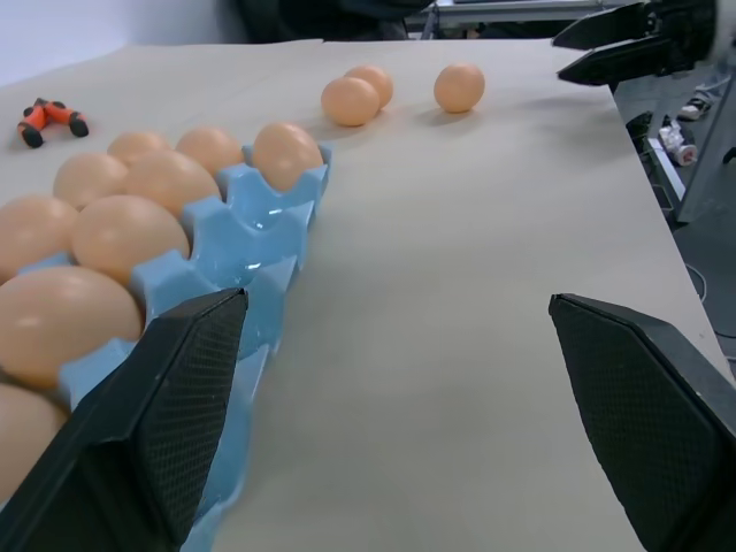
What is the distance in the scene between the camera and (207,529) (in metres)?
0.123

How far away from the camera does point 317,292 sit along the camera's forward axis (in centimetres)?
22.0

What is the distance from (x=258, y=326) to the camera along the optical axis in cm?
18.0

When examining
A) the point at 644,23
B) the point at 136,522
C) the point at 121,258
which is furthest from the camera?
the point at 644,23

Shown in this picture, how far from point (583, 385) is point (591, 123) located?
0.349 m

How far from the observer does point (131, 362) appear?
66 mm

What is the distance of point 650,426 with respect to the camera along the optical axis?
0.221 feet

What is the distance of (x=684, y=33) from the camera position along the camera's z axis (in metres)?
0.344

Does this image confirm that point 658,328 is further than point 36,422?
No

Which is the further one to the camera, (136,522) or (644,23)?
(644,23)

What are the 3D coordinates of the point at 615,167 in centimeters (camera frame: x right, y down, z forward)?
(17.0, -7.5, 30.7)

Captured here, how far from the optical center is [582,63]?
0.379m

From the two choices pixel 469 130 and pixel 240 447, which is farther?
pixel 469 130

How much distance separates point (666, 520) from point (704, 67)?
418 mm

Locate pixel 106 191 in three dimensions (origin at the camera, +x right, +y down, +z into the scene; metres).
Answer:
(-0.123, -0.041, 0.213)

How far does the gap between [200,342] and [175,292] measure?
0.105 meters

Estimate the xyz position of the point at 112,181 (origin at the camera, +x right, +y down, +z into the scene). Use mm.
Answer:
(-122, -46, 217)

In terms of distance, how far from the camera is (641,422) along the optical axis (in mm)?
69

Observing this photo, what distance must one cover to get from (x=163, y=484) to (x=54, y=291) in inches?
4.26

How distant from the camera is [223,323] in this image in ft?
0.287

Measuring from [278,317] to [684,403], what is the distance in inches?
5.60

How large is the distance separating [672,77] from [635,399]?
404 mm

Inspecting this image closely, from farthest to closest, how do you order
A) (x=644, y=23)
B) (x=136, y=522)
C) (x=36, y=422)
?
1. (x=644, y=23)
2. (x=36, y=422)
3. (x=136, y=522)
